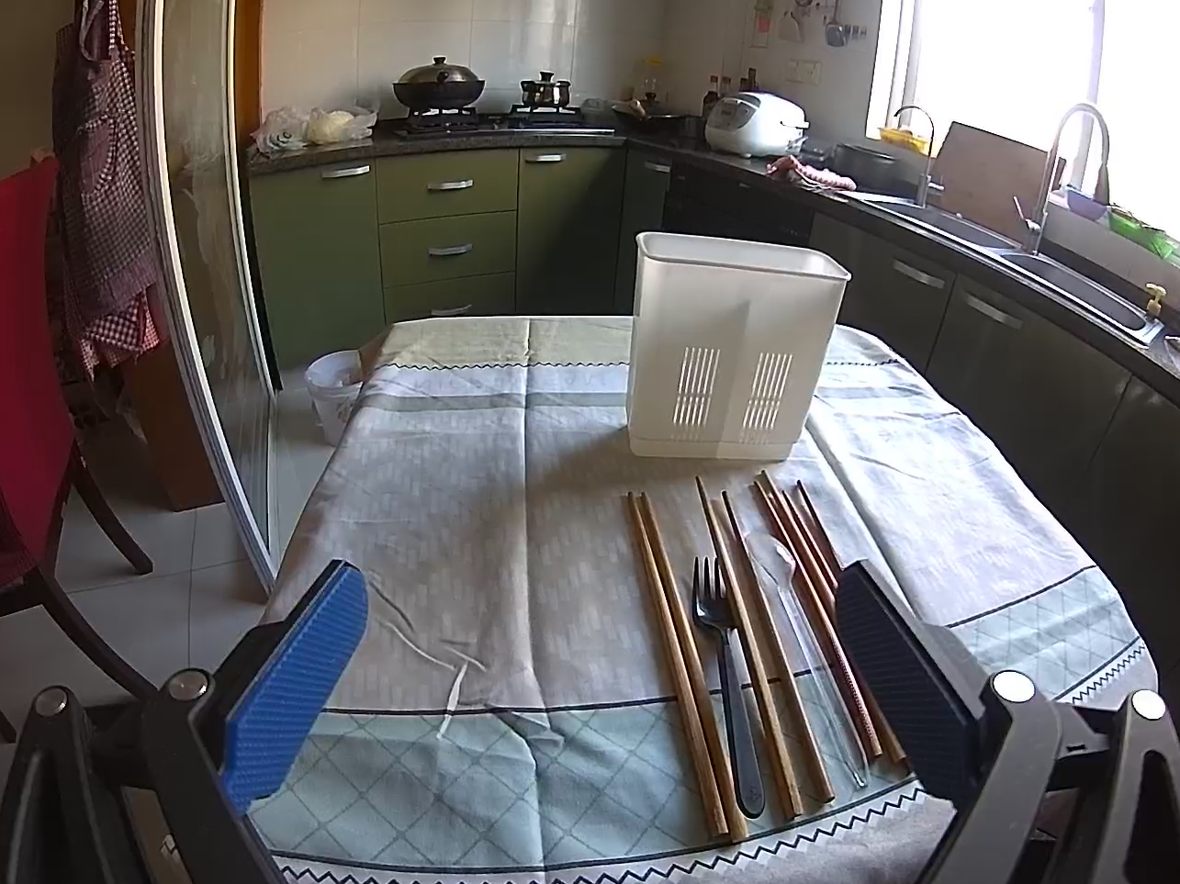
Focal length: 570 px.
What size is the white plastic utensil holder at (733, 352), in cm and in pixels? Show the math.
Actual span: about 16.9 cm
Edge pixels: (728, 461), (744, 240)
Apparent span = sqrt((744 - 728)^2 + (461 - 240)^2) = 222 px
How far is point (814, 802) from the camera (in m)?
0.209
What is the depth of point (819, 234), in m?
1.206
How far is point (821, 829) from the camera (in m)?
0.196
